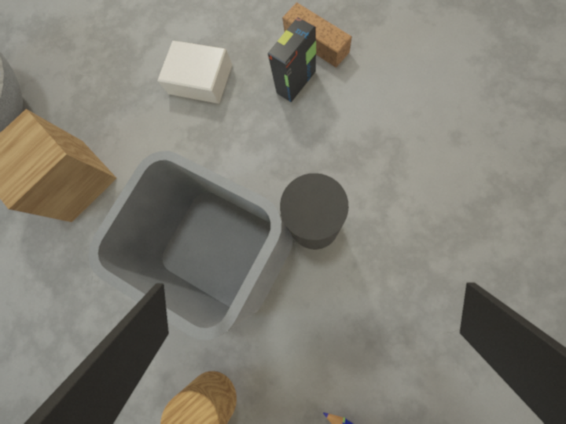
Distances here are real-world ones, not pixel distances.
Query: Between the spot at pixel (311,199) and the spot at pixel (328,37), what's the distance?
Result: about 16.5 centimetres
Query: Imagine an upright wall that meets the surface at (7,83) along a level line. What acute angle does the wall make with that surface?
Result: about 14 deg
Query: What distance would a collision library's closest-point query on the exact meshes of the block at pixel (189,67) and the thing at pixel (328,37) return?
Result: about 5.8 centimetres
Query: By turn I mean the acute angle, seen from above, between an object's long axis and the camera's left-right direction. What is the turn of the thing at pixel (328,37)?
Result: about 41 deg
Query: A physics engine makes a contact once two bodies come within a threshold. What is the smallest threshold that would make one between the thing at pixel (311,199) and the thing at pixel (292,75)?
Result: about 9.4 centimetres
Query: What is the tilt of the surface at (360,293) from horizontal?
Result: about 0 deg
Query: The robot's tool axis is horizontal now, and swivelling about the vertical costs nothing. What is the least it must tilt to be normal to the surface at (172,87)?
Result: about 1 deg
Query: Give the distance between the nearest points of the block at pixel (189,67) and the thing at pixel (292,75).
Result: about 5.0 centimetres
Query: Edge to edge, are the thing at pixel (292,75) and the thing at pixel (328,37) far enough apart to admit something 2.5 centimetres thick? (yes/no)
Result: no
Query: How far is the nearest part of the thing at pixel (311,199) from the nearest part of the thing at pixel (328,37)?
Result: about 12.6 centimetres
